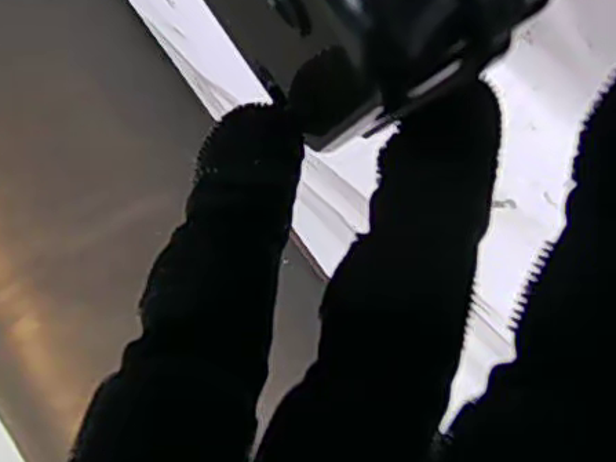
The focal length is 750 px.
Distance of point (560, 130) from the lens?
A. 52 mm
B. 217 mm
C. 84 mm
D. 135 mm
B
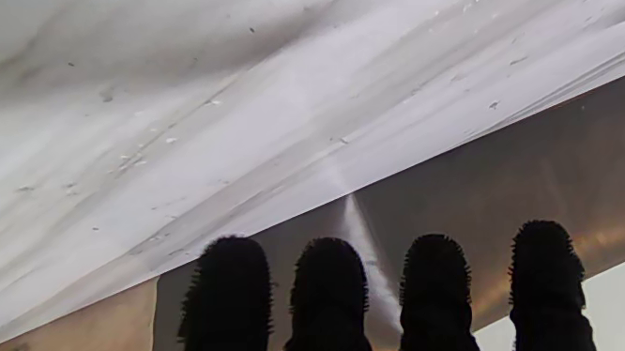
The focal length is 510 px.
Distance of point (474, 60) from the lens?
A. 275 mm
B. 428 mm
A
